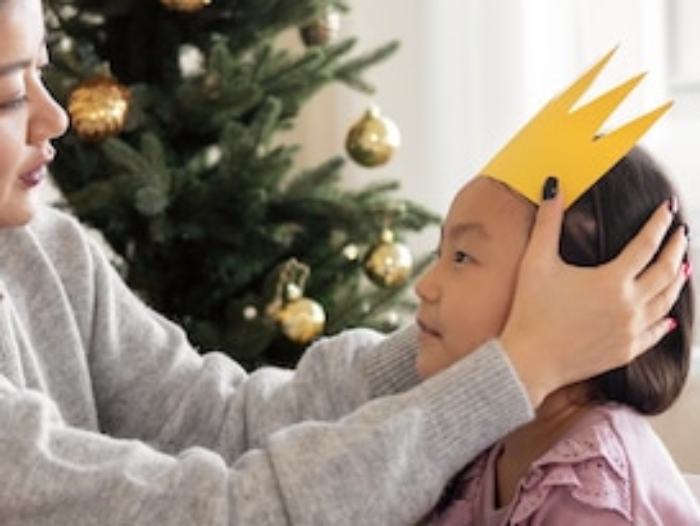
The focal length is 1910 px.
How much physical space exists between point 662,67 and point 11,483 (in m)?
2.77

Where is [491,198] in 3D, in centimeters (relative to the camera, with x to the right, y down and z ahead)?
(11, -5, 153)

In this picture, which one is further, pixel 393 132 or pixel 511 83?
pixel 511 83

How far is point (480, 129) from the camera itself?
366 cm

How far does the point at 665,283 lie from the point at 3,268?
0.58 meters

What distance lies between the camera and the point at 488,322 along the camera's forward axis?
1.52m

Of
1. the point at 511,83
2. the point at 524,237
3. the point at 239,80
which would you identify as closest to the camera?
the point at 524,237

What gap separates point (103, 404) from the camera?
1743mm

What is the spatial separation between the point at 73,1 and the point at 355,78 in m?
0.42

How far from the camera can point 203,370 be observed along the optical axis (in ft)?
5.71

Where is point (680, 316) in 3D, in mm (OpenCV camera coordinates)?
(278, 45, 1595)

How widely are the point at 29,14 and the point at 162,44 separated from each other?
1.18 metres

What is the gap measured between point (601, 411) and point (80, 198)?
1.25 meters

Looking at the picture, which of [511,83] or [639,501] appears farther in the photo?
[511,83]

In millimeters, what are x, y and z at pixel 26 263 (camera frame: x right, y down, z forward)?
(-279, 0, 1669)

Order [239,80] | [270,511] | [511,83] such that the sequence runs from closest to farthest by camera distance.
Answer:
[270,511] → [239,80] → [511,83]

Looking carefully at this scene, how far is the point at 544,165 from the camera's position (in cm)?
144

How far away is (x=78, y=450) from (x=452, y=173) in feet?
7.97

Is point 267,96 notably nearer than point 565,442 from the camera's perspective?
No

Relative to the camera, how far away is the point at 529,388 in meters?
1.34

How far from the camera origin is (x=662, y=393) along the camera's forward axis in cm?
158

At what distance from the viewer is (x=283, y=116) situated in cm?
273

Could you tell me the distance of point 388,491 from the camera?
1279 mm
